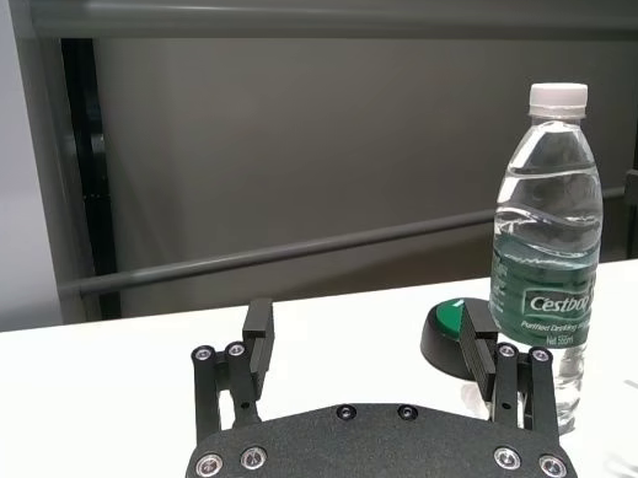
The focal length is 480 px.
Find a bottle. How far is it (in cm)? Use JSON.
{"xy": [550, 204], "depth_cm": 27.3}
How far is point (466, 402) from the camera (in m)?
0.34
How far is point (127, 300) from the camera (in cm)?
84.3
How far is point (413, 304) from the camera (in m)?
0.48
